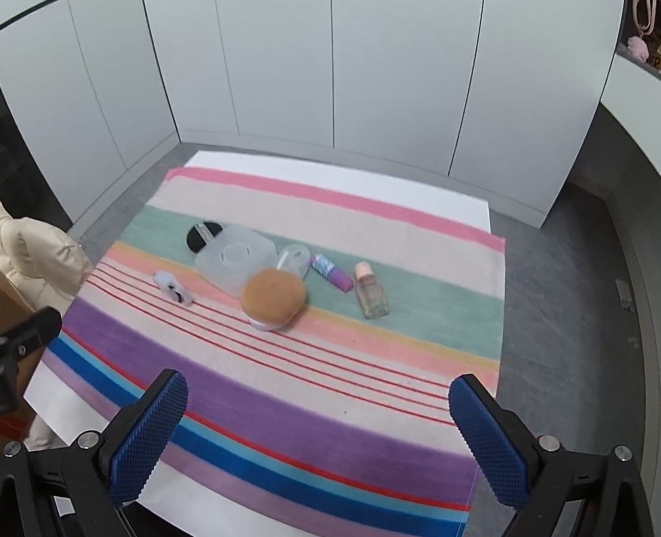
**Along the viewing direction, how far away is the black round puff at pixel [198, 236] in inches? Roughly is fine.**
16

**Report the depth value at the cork lid at pixel [274, 294]. Use inches. Roughly is fine.**
13

**Pick the nearer of the striped cloth at pixel [315, 401] and the purple tube at pixel [333, 274].**
striped cloth

**What's the spatial distance between the purple tube at pixel [333, 274] and the striped cloth at pixel [315, 401] in inches? Roughly is fine.**
6

